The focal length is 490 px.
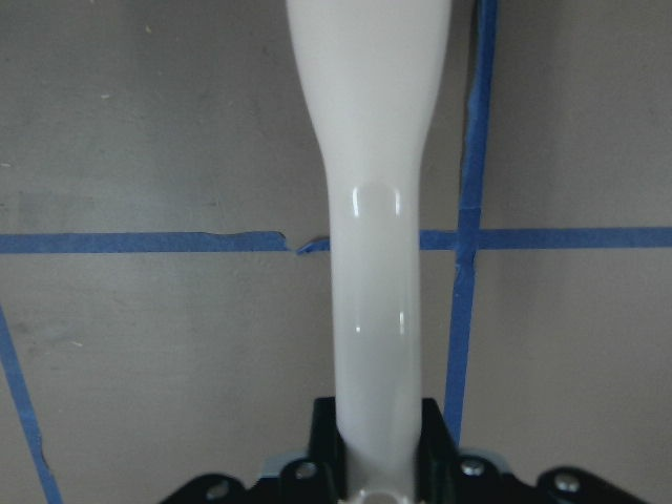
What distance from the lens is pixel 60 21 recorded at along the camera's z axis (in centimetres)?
19.5

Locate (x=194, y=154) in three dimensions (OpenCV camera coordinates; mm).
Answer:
(-63, -43, 214)

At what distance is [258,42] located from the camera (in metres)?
0.195

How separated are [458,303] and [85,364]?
197mm

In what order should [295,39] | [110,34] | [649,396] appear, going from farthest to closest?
[649,396] → [110,34] → [295,39]

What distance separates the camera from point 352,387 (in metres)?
0.129

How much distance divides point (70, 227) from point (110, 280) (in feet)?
0.102

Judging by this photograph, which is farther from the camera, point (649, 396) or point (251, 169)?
point (649, 396)

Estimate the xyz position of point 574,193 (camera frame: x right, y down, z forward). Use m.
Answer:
(0.103, -0.026, 0.212)

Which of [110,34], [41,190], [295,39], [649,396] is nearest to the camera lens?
[295,39]

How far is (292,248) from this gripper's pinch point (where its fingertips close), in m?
0.097

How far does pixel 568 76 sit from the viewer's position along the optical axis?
194mm

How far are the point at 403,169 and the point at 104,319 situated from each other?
191 millimetres

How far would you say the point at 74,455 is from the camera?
285 millimetres

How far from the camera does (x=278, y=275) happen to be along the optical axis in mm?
234

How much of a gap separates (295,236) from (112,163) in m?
0.087

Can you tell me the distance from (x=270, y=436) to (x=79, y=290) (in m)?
0.127

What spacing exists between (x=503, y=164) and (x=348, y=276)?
114 millimetres

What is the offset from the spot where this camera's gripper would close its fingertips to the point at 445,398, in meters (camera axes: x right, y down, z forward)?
(0.045, 0.018, 0.096)

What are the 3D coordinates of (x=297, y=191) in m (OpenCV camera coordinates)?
(-0.018, -0.028, 0.218)

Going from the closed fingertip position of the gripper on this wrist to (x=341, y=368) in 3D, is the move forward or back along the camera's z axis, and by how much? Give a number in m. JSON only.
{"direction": "back", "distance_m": 0.029}

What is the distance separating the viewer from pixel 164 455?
28.1cm

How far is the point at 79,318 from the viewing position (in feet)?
0.815

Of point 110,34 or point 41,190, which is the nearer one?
point 110,34

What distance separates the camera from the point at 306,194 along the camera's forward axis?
218mm

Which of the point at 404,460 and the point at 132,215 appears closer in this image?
the point at 404,460

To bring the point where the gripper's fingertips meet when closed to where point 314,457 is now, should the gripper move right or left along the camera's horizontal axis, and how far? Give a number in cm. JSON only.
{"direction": "left", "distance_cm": 1.8}
